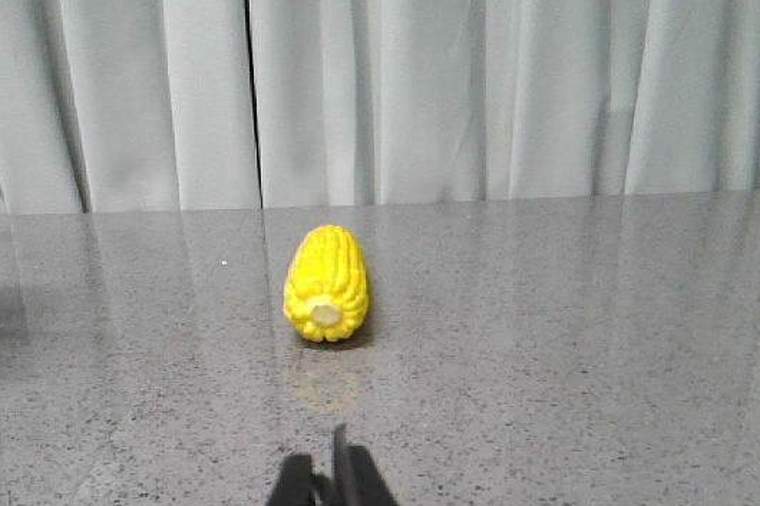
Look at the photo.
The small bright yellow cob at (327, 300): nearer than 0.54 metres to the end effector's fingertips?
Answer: yes
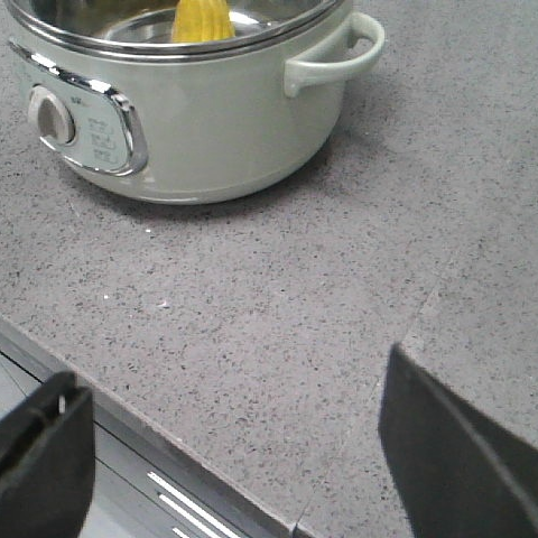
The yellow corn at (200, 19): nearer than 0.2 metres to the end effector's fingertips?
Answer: no
